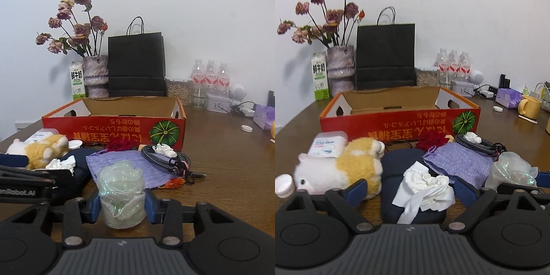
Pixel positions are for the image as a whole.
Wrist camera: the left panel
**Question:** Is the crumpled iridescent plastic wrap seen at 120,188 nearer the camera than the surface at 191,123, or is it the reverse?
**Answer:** The crumpled iridescent plastic wrap seen at 120,188

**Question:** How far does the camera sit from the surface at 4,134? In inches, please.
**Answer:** ~52.4 in

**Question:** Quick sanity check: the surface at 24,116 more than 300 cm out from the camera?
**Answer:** No

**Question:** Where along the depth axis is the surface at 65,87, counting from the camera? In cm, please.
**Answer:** ~96.2 cm

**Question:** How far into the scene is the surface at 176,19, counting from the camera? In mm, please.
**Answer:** ~660 mm

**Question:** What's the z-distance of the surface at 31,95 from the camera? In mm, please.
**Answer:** ~1053 mm

